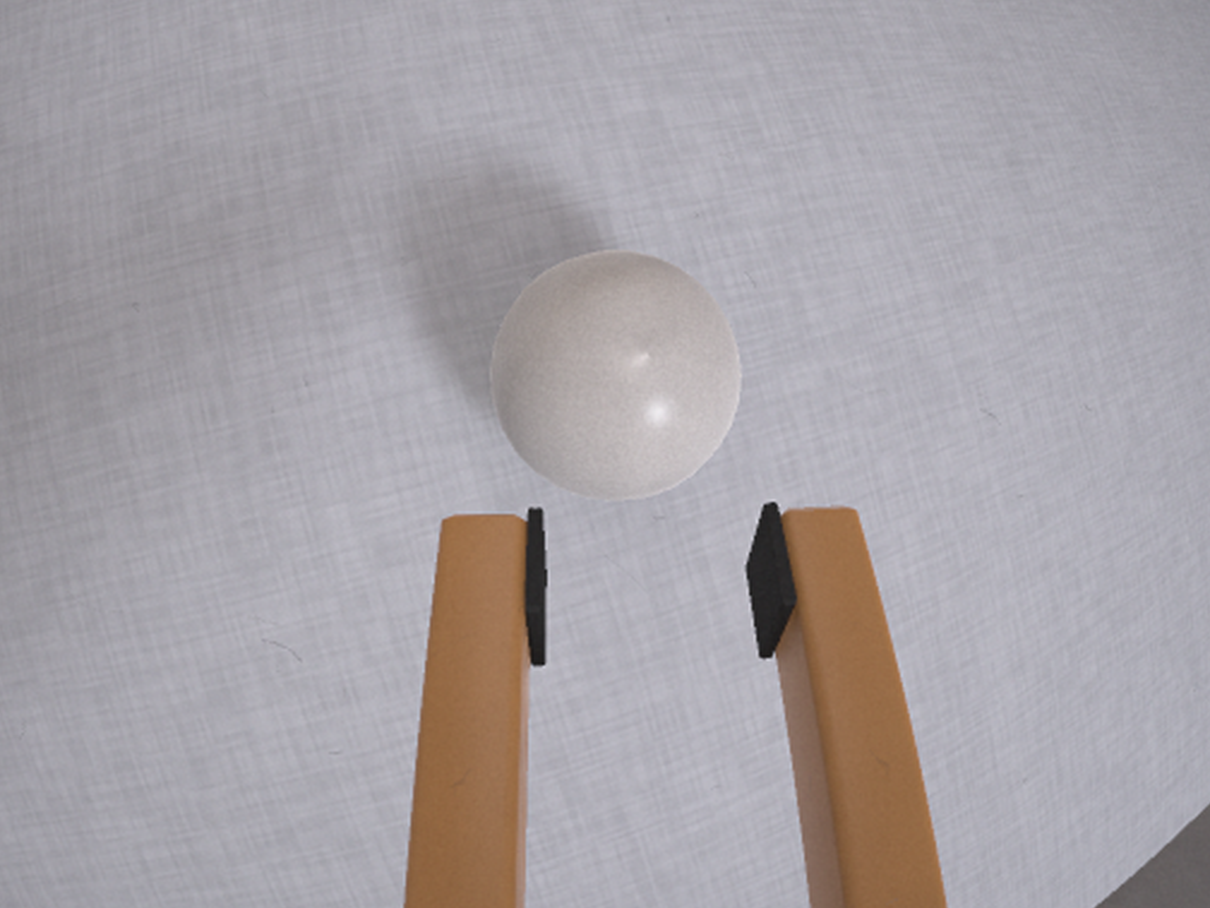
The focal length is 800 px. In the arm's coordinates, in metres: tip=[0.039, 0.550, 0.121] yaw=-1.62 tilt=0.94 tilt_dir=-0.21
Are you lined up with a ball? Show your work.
Ball: at (615, 375)
Going straight down, the gripper lands at: (531, 524)
Offset right in the picture: about 0.008 m
Offset up in the picture: about 0.029 m
Picture right, in the arm's axes = (cos(yaw), sin(yaw)) = (cos(-1.62), sin(-1.62)) = (-0.049, -0.999)
Picture up, in the arm's axes = (-sin(yaw), cos(yaw)) = (0.999, -0.049)
Move = offset right * picture right + offset up * picture up = 0.008 * (-0.049, -0.999) + 0.029 * (0.999, -0.049) = (0.029, -0.009) m
Target = tip + move = (0.039, 0.550) + (0.029, -0.009) = (0.068, 0.541) m
Length of the move = sqrt(0.029^2 + (-0.009)^2) = 0.030 m
Lined up (within 0.02 m)? 0.030 >= 0.02, so no
